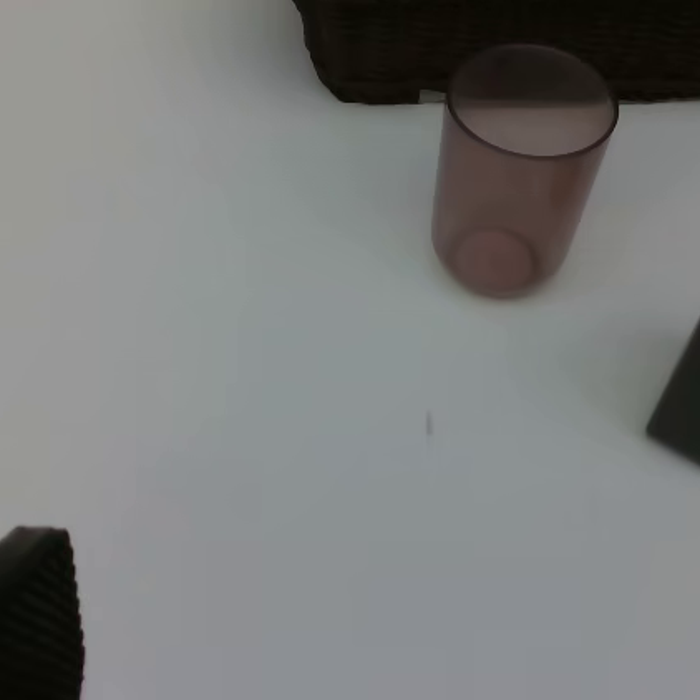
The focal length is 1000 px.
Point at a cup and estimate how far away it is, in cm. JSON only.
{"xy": [523, 170], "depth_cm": 38.2}
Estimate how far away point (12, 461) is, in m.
0.397
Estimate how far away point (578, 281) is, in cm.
47.1
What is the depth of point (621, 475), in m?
0.412
